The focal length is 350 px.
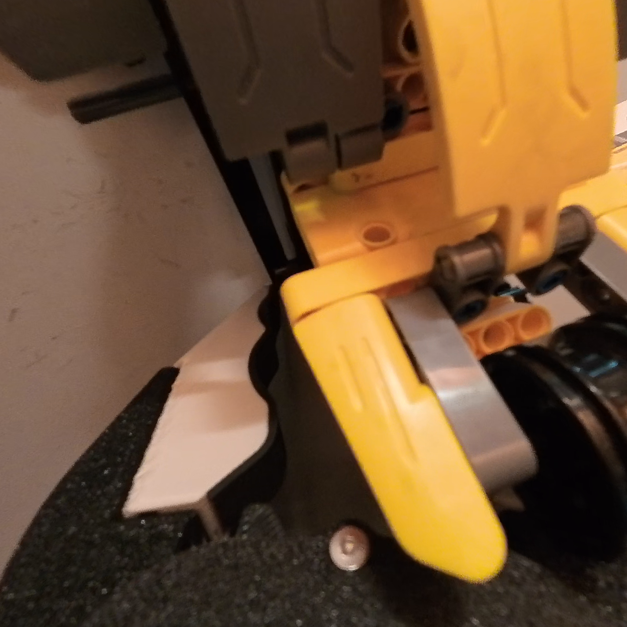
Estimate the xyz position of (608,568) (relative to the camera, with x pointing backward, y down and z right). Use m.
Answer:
(-0.047, 0.038, 0.044)

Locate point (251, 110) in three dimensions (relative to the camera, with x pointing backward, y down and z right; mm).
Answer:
(-50, -27, -8)

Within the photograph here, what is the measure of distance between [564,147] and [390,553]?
0.061 metres

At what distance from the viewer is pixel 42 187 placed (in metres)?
0.203

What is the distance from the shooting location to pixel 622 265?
0.191 feet

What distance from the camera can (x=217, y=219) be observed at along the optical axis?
0.180 m

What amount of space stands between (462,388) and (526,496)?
2.2 cm

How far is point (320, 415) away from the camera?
0.146 m

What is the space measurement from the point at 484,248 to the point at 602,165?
1.9cm

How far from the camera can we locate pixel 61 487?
70 mm

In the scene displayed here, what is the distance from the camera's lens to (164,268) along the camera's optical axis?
0.583 ft

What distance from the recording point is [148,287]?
0.578 ft

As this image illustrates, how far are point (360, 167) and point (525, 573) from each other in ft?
0.231

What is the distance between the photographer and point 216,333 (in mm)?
109

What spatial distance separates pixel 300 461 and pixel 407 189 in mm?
114

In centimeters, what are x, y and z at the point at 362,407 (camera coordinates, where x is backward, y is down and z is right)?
(-4.9, 1.3, 0.7)

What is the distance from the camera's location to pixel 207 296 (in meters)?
0.170
